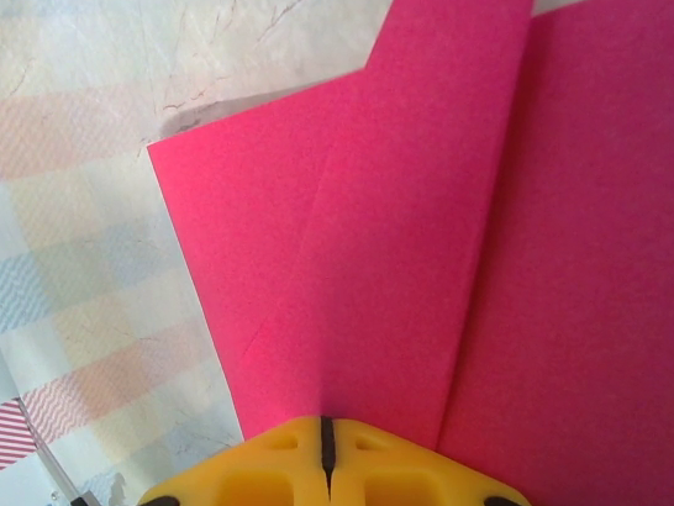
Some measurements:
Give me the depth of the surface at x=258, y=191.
Close to 84 millimeters.
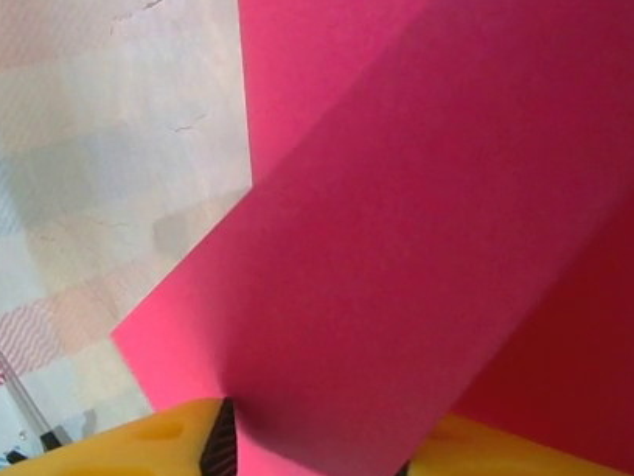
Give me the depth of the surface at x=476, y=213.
Close to 64 millimeters.
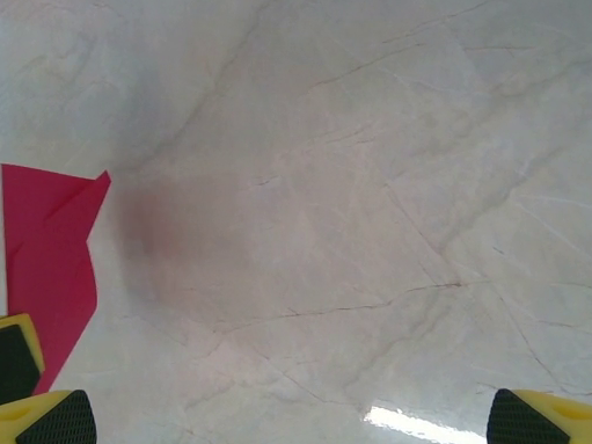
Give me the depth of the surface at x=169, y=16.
Close to 321 millimeters.
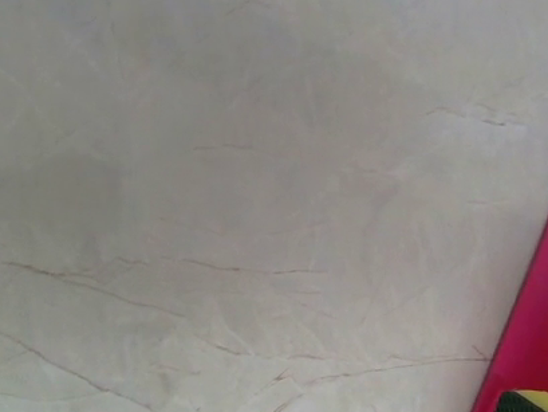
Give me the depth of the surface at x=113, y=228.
Close to 137 millimeters.
